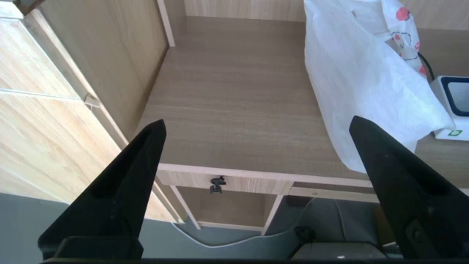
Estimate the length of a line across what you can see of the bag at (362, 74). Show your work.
Actual span ≈ 19.4 cm
Endpoints: (315, 93), (417, 54)
Span in pixels = √((417 - 315)² + (93 - 54)²) = 109 px
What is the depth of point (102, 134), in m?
0.449
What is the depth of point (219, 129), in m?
0.476
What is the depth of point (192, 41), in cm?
63.0
